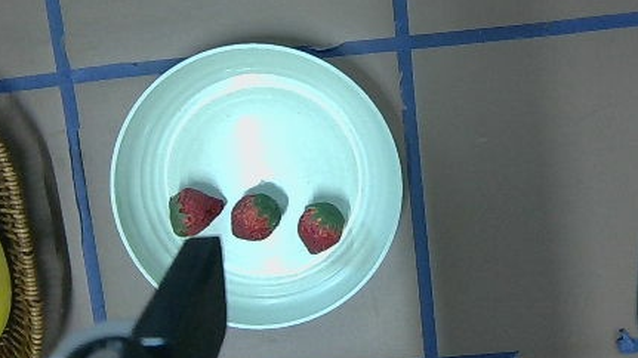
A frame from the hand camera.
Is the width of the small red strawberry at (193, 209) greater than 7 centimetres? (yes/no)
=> no
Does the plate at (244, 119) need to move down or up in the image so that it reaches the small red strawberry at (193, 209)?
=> down
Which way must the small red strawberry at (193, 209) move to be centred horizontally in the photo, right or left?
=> right
